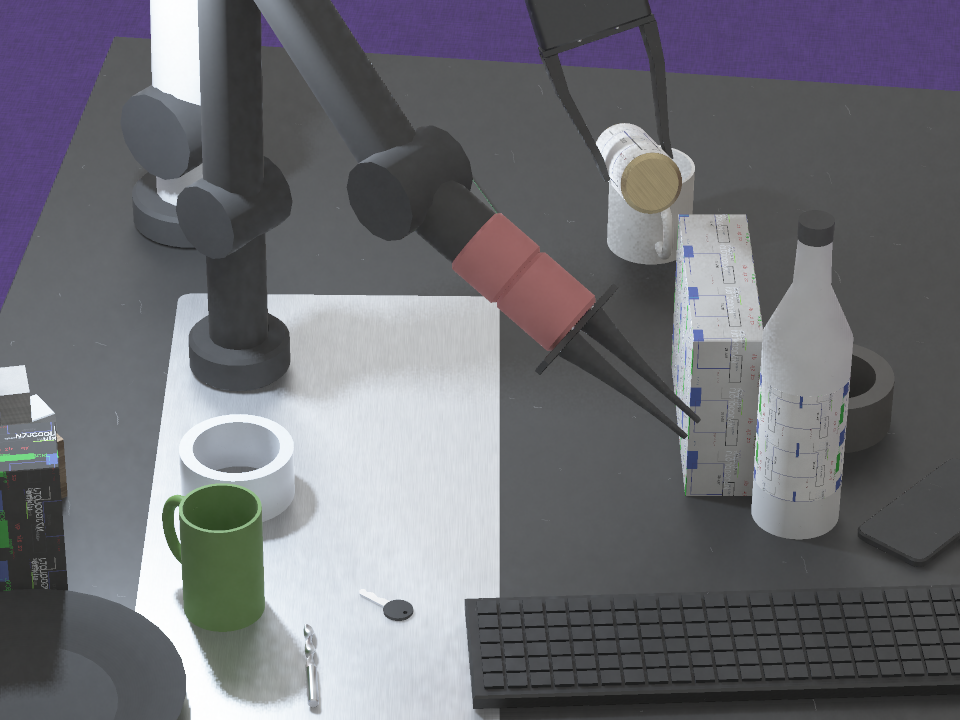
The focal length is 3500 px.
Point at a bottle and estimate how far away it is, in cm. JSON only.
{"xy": [803, 395], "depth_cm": 292.9}
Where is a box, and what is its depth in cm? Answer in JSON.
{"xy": [716, 353], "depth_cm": 297.8}
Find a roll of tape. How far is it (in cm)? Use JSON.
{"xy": [241, 449], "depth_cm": 308.4}
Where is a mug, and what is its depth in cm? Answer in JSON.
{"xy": [219, 555], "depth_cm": 285.7}
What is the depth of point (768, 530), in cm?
302.0
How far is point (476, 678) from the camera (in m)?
2.833
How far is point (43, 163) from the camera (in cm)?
494.6
